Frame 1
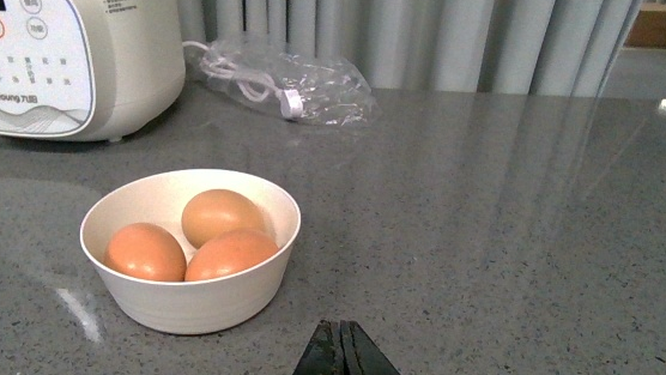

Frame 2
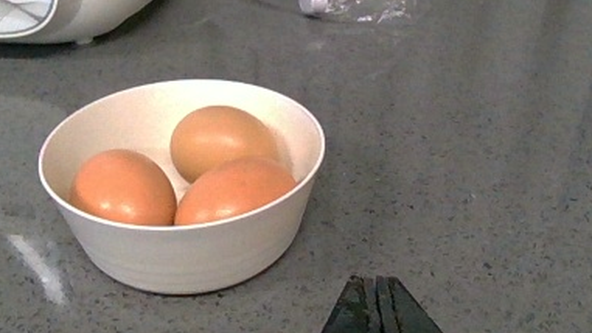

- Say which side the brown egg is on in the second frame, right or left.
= left
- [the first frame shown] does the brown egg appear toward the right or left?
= left
